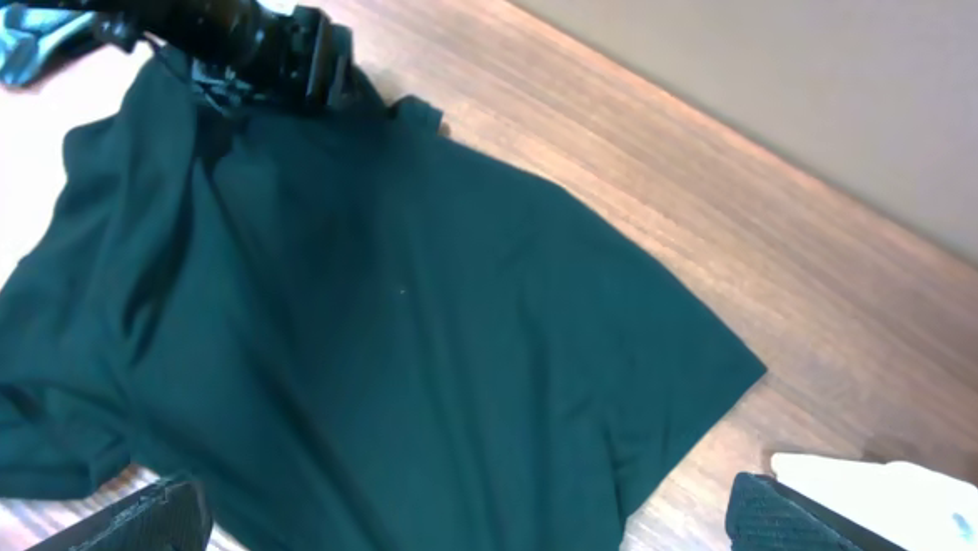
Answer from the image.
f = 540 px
Could you estimate how far the fabric @ column 324, row 316 is from the fingertips of the gripper? (in millimetres)
~359 mm

